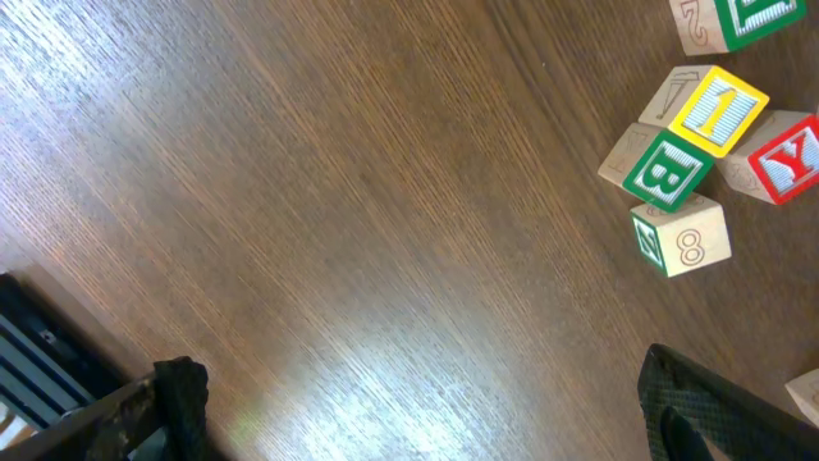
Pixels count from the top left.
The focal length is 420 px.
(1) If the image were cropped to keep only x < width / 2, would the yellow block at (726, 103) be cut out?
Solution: Yes.
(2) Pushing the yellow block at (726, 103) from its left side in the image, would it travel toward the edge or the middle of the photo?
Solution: The edge.
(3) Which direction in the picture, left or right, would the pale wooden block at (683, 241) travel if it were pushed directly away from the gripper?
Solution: Right.
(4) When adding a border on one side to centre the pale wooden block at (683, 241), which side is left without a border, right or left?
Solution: Left.
